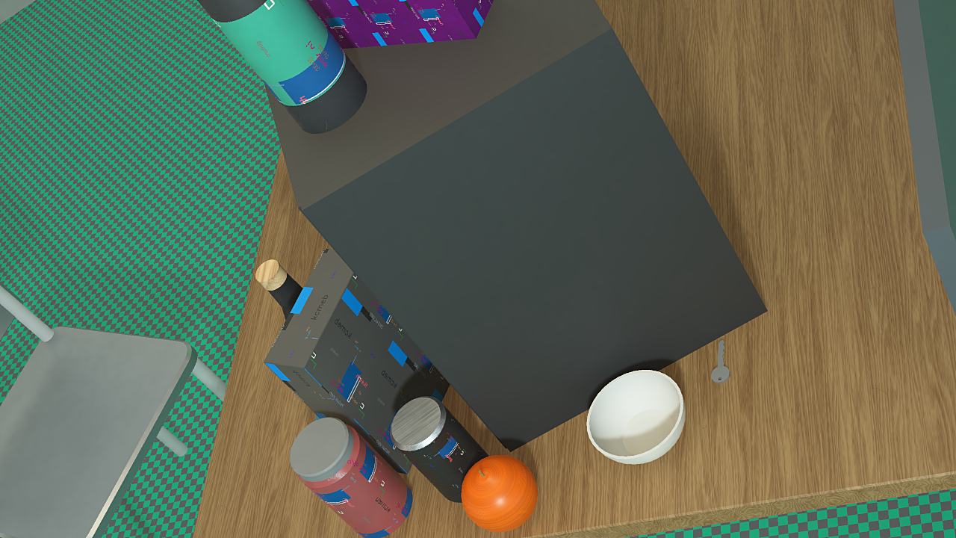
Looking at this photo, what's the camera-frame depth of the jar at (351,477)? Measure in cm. 155 centimeters
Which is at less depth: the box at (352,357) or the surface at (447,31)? the surface at (447,31)
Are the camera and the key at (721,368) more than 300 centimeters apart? no
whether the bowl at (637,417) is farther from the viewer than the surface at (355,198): yes
